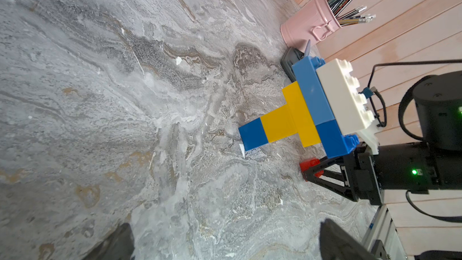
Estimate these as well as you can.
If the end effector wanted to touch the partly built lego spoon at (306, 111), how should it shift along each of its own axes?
right: 78 mm; up: 12 mm; forward: 105 mm
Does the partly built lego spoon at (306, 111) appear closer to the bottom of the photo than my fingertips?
no
